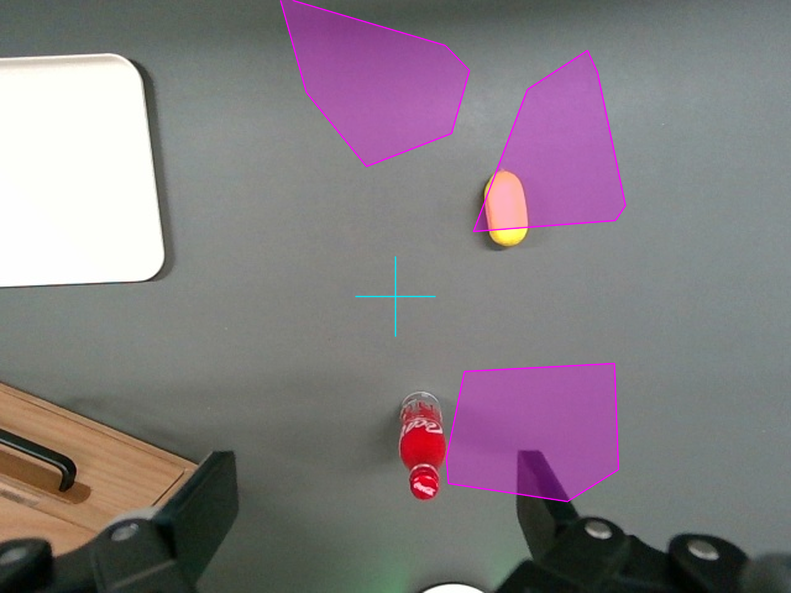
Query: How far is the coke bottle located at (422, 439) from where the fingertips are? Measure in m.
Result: 0.373
